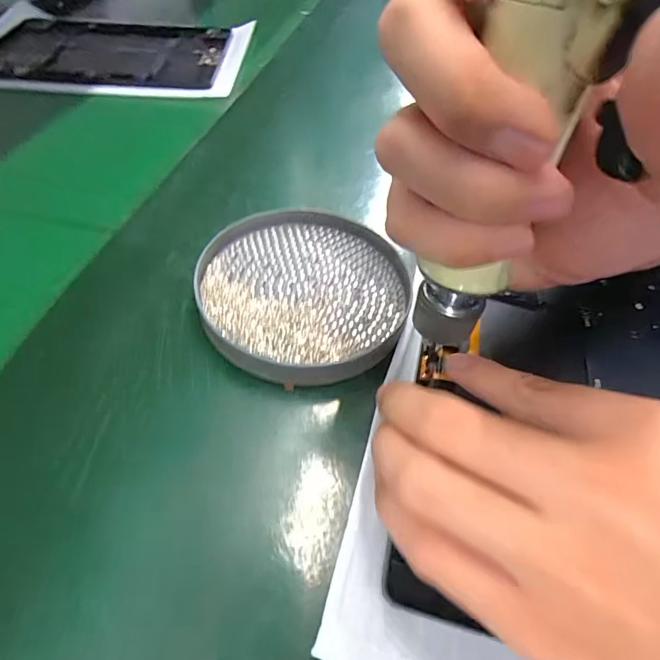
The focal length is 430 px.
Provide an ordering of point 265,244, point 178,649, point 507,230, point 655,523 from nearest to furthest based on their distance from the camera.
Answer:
point 655,523, point 507,230, point 265,244, point 178,649

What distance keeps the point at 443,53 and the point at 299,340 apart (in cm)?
13.7

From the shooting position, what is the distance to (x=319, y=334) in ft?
0.710

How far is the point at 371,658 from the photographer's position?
14.3 centimetres

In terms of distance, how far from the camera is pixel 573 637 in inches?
4.23

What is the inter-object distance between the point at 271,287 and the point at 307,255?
0.035 metres

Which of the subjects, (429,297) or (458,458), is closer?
(458,458)

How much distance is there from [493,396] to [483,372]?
0.53 inches

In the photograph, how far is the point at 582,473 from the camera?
11.0 cm

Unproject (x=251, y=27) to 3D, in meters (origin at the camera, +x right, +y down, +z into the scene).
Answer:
(-0.099, -0.381, 0.537)

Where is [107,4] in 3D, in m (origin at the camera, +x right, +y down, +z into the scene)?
(-0.413, -0.604, 0.790)

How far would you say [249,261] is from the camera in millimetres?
249

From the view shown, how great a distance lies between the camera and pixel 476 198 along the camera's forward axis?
0.118 meters

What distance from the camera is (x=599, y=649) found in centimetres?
10.4

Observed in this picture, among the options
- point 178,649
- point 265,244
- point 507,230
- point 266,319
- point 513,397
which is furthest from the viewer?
point 178,649

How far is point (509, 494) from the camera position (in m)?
0.115

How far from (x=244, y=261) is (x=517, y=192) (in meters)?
0.167

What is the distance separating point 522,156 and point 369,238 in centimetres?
15.4

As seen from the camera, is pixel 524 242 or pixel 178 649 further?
pixel 178 649

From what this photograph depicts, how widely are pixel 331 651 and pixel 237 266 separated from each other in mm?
185

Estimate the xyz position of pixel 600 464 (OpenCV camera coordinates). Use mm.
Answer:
(70, 35, 111)

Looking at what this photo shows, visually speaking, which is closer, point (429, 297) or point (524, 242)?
point (524, 242)

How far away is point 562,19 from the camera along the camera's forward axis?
3.82 inches
